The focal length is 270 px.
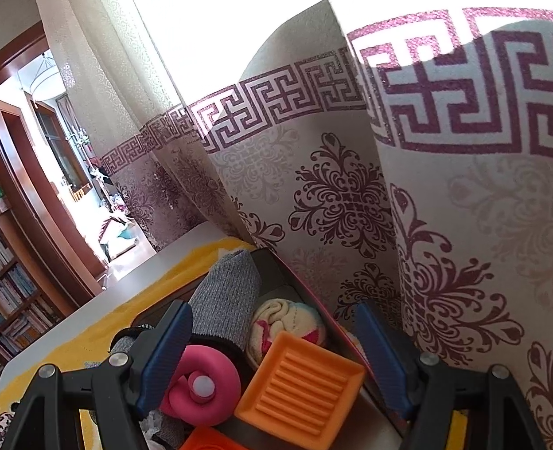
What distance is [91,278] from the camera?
1632 millimetres

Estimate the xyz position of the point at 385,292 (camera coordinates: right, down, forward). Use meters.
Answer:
(0.138, 0.085, 0.319)

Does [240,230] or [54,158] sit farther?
[54,158]

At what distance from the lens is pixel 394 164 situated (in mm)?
106

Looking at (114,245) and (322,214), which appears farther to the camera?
(114,245)

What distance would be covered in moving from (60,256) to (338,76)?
6.066ft

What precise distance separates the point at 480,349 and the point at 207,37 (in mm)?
303

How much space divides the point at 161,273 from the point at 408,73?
492 millimetres

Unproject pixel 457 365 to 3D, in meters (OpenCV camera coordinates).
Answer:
(0.122, 0.093, 0.134)

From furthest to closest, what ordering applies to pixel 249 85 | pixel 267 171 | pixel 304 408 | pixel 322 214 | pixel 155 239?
pixel 155 239, pixel 322 214, pixel 267 171, pixel 249 85, pixel 304 408

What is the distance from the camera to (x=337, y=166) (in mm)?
250

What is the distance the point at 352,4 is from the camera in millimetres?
72

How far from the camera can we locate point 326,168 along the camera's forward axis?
25.8 cm

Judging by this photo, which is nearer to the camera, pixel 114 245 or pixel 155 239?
pixel 155 239

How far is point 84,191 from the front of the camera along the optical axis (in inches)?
127.59

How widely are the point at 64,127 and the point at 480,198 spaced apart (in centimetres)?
518.6

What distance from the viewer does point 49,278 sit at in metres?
1.246

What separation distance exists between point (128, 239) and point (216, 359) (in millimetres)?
3312

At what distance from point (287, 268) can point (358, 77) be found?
0.165m

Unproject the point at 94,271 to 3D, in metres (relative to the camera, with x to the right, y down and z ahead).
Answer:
(-1.907, 0.473, 2.357)

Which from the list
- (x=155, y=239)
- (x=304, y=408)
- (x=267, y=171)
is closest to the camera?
(x=304, y=408)

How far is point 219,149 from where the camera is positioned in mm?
229

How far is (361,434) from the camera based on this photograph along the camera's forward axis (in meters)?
0.131
